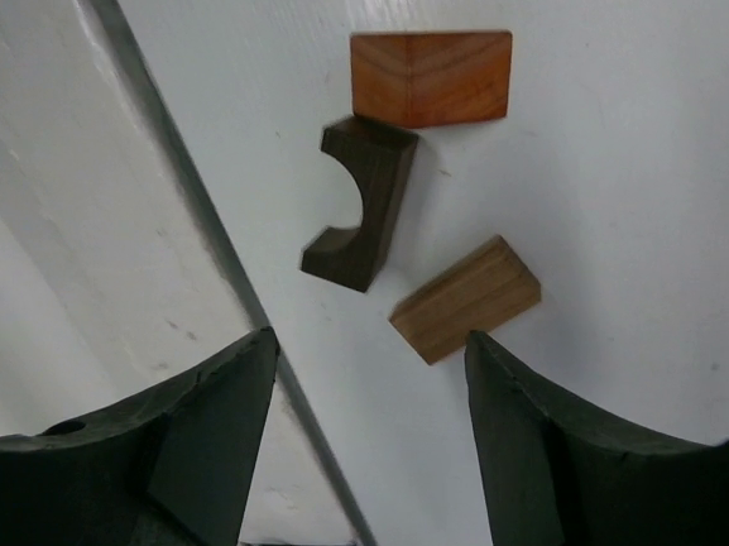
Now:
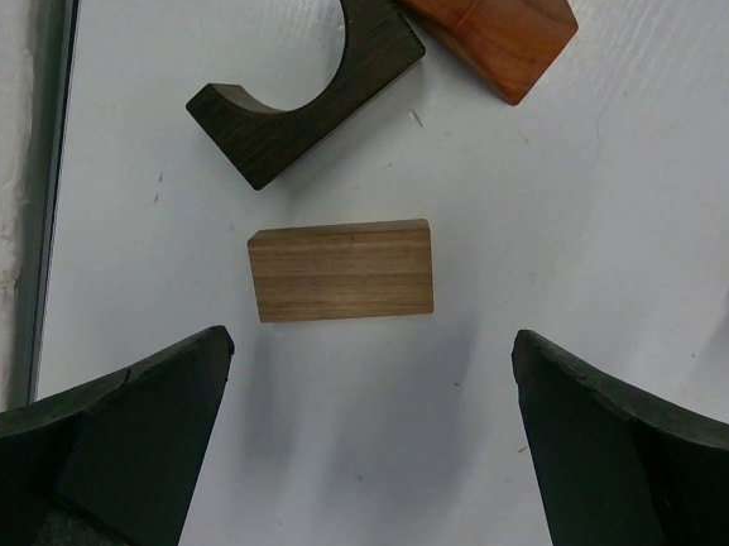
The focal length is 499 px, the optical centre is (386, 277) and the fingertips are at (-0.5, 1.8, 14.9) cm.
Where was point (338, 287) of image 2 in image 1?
[462, 318]
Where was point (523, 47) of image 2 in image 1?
[472, 86]
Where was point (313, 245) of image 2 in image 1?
[429, 300]
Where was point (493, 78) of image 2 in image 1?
[468, 120]
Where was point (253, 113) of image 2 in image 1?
[334, 250]
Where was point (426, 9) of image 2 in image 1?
[389, 120]
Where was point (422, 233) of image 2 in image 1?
[495, 250]
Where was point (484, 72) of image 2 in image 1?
[458, 123]
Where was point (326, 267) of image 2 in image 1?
[446, 309]
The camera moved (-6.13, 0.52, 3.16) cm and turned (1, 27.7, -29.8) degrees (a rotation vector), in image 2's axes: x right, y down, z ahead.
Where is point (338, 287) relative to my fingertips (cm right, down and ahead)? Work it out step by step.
In image 1: (462, 318)
Lens distortion: small
Corrected for the turn = (462, 318) rotated by (-1, -27.7, 29.8) degrees = (189, 298)
Shift in x = 189 - 338 = -149 px
Pixels from centre = 189 - 386 = -197 px
Depth = (focal length · move right - pixels from centre · move ahead) / shift = (499 · (-6.13) - (-197) · 3.16) / (-149) = (-3058.87 - (-622.52)) / (-149) = -2436.35 / (-149) = 16.4 cm
Right of the camera = (x - centre x) · depth / focal length = (338 - 386) · 16.4 / 499 = -1.6 cm
Down from the camera = (y - centre y) · depth / focal length = (287 - 277) · 16.4 / 499 = 0.3 cm
From the fingertips = (right, down, depth) - fingertips = (-1.6, 0.3, 16.4) - (-0.5, 1.8, 14.9) = (-1.1, -1.5, 1.5) cm
Between the fingers? no
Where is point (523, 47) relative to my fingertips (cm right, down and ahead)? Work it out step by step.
In image 1: (472, 86)
Lens distortion: small
Corrected for the turn = (472, 86) rotated by (-1, -27.7, 29.8) degrees = (319, 103)
Shift in x = 319 - 523 = -204 px
Pixels from centre = 319 - 386 = -67 px
Depth = (focal length · move right - pixels from centre · move ahead) / shift = (499 · (-6.13) - (-67) · 3.16) / (-204) = (-3058.87 - (-211.72)) / (-204) = -2847.15 / (-204) = 14.0 cm
Right of the camera = (x - centre x) · depth / focal length = (523 - 386) · 14.0 / 499 = 3.8 cm
Down from the camera = (y - centre y) · depth / focal length = (47 - 277) · 14.0 / 499 = -6.5 cm
From the fingertips = (right, down, depth) - fingertips = (3.8, -6.5, 14.0) - (-0.5, 1.8, 14.9) = (4.3, -8.3, -0.9) cm
Between the fingers? no
